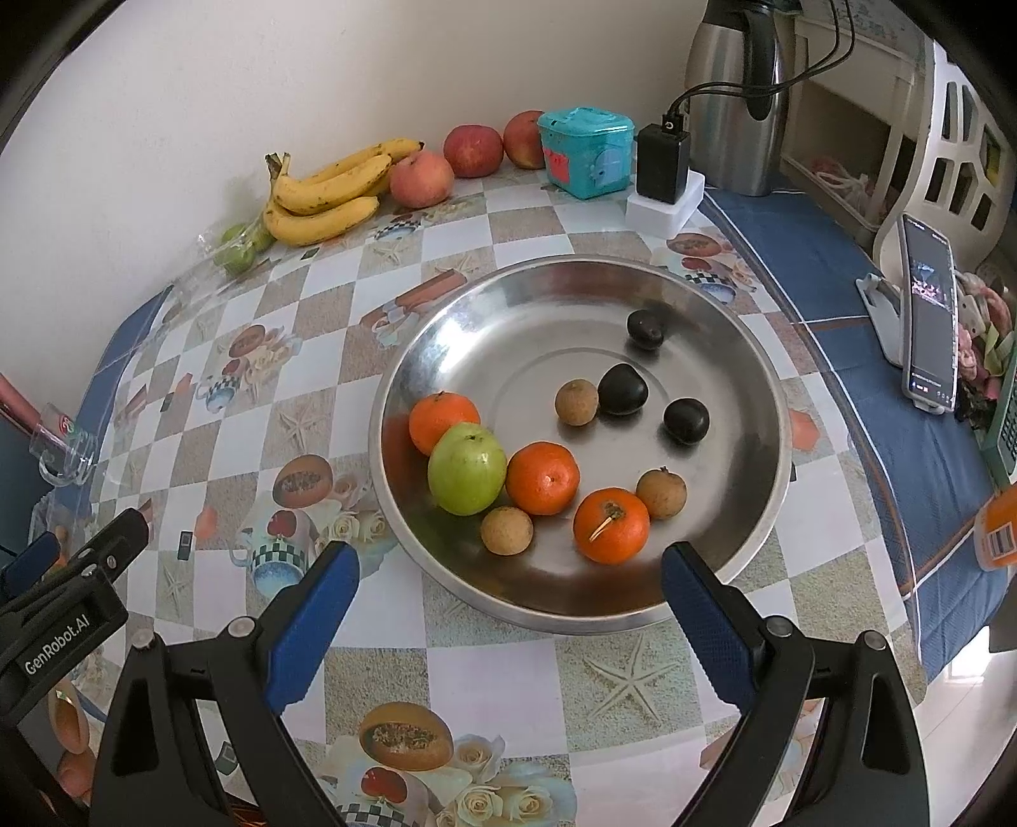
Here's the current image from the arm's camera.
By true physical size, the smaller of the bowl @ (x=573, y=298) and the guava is the guava.
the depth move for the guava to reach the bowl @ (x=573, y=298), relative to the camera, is farther
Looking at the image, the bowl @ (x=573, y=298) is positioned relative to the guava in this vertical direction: up.
